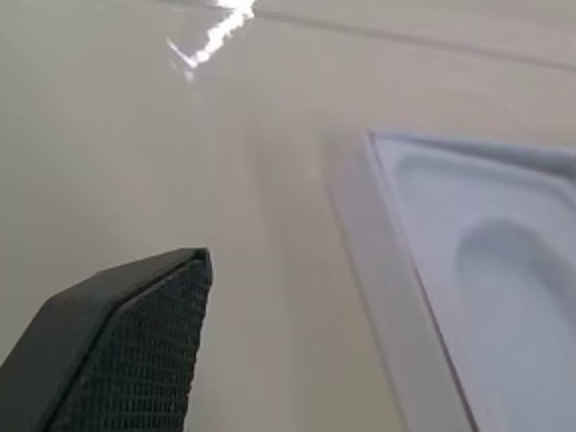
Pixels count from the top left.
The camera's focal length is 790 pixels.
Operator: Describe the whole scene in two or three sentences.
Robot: A white box with a molded, recessed interior sits on a glossy cream-colored surface, partly cut off at the right. A dark, textured gripper finger reaches in from the lower left. A bright patch of reflected light shows near the top of the picture.
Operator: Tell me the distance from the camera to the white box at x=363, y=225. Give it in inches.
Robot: 8.2
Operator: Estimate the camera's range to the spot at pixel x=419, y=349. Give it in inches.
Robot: 7.4
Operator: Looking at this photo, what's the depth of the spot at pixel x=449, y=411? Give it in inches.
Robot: 7.1
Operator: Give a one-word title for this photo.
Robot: Box
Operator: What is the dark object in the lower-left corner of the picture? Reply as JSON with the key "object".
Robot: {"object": "gripper finger"}
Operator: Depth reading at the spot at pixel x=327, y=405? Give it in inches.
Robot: 7.1
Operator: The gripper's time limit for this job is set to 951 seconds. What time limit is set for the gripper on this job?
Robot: The time limit is set to 951 seconds.
